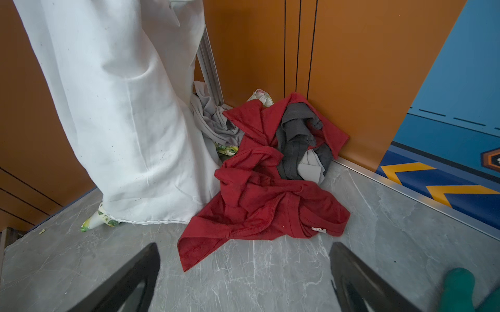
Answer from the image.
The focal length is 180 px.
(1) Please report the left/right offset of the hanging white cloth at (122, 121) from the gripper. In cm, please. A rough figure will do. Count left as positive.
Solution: +16
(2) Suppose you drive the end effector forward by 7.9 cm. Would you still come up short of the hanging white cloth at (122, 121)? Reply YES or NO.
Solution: YES
